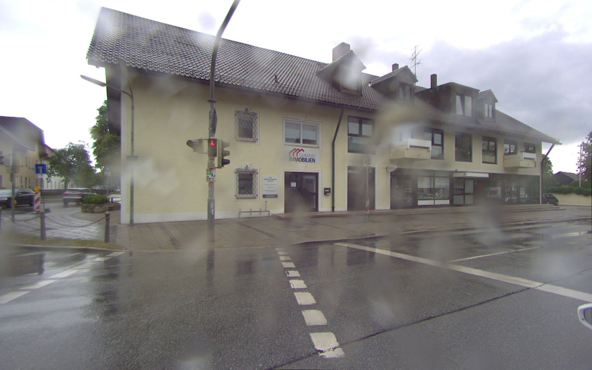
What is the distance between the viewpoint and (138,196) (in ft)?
41.8

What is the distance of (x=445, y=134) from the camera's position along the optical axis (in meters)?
22.6

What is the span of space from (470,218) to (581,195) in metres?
31.5

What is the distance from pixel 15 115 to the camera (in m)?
52.4

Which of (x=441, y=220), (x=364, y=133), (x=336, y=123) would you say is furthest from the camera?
(x=364, y=133)

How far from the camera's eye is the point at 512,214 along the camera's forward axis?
19082 mm

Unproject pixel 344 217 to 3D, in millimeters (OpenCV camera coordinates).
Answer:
(2188, 1385, 14396)

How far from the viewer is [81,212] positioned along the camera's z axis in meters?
15.4

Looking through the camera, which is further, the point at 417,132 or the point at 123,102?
the point at 417,132

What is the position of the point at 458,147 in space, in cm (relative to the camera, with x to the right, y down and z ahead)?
(1334, -317, 2537)

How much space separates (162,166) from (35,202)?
1137 centimetres

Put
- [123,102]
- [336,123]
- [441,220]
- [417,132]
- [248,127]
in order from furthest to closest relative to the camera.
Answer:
1. [417,132]
2. [336,123]
3. [248,127]
4. [441,220]
5. [123,102]

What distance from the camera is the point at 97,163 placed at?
26441mm

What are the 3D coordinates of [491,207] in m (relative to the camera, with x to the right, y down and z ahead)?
(14.55, 1.51, 22.90)

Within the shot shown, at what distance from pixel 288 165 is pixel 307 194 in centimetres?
294

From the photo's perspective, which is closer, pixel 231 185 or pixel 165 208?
pixel 165 208

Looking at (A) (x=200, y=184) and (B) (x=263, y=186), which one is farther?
(B) (x=263, y=186)

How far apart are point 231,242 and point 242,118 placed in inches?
237

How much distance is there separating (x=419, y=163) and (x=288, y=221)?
41.3 ft

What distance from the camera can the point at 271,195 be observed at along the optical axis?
15.6 meters

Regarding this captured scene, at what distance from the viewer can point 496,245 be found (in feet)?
27.9

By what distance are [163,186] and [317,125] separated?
340 inches

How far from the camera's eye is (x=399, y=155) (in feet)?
62.9
